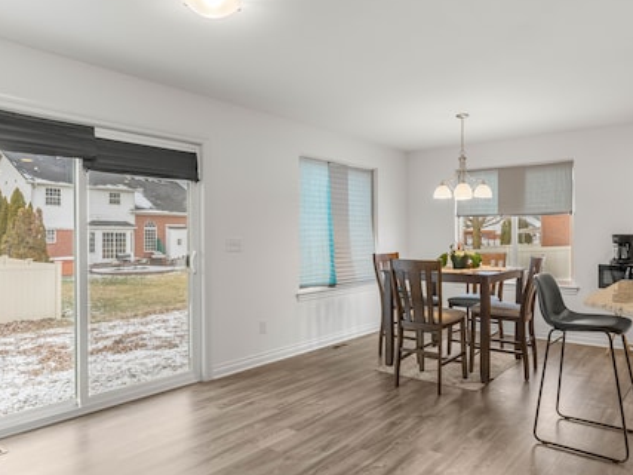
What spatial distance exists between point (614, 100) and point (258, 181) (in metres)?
3.42

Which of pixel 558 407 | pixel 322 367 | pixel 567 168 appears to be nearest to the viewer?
pixel 558 407

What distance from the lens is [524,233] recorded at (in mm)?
5685

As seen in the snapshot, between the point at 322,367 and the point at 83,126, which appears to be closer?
the point at 83,126

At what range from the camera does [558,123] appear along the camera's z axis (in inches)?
191

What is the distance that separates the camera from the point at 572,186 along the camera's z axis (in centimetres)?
517

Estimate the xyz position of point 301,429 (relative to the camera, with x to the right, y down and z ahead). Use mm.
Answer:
(-87, 1238, 2951)

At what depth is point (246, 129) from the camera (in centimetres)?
453

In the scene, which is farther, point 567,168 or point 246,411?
point 567,168

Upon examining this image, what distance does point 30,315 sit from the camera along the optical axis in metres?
3.30

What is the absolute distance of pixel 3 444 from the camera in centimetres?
298

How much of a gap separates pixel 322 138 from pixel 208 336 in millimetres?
2558

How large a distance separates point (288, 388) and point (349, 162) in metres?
2.96

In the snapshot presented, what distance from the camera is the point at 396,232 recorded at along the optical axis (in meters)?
6.48

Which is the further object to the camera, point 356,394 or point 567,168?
point 567,168

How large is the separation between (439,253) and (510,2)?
4.28 meters

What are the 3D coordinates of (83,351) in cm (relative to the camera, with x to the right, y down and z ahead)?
(-166, 82, 348)

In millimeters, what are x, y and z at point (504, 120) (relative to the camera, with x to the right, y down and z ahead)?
(2046, -1261, 4801)

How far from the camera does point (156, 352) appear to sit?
3.96 metres

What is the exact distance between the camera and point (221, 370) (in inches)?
165

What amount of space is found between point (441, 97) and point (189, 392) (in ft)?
10.9

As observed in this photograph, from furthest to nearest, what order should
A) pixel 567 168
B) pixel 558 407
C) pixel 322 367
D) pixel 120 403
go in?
pixel 567 168
pixel 322 367
pixel 120 403
pixel 558 407

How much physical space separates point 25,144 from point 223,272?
1.74 metres
